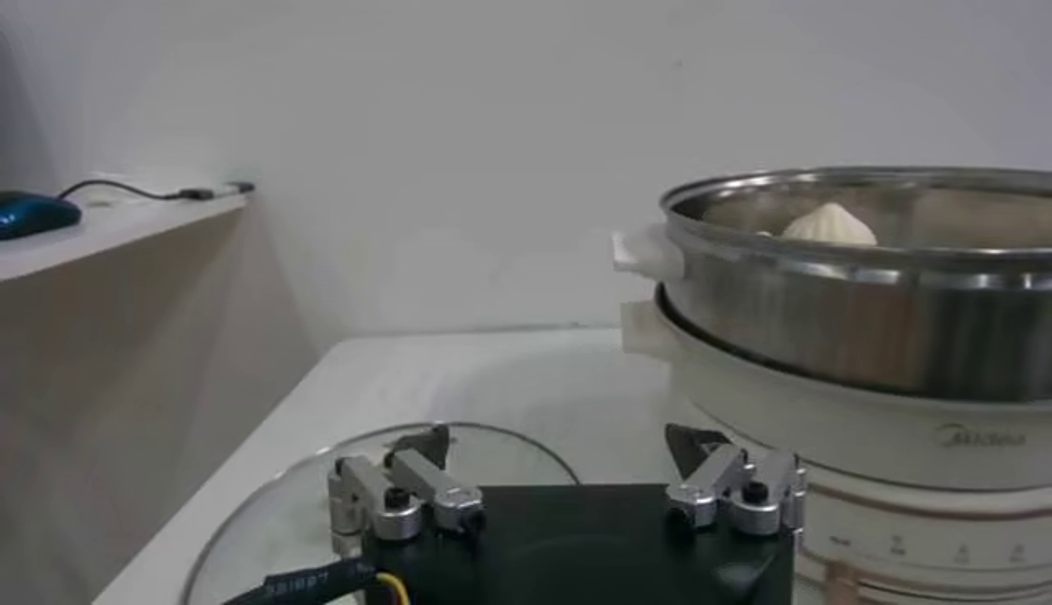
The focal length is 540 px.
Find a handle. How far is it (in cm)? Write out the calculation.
Location: (648, 257)
Edges: (613, 252), (681, 252)
Apparent size = 681 - 613 = 68 px
True size ~ 4.6 cm
Depth = focal length * true size / apparent size = 540 * 4.6 / 68 = 36.5 cm
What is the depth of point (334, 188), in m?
0.70
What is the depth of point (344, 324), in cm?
76.7
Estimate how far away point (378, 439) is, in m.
0.52
